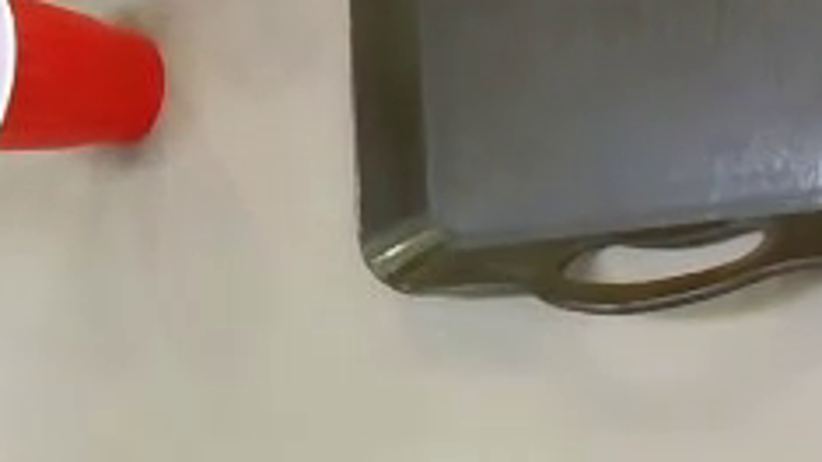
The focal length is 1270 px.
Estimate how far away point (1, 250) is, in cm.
86.4
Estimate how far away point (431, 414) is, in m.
0.548
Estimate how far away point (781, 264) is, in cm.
38.8
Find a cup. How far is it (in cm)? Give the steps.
Pixel: (26, 71)
Endpoints: (37, 2), (52, 148)
Size in pixels = √((52 - 37)² + (148 - 2)²) = 147 px
Physical size ≈ 7.9 cm
Distance from the camera = focal length × physical size / size in pixels = 1270 × 7.9 / 147 = 68.3 cm
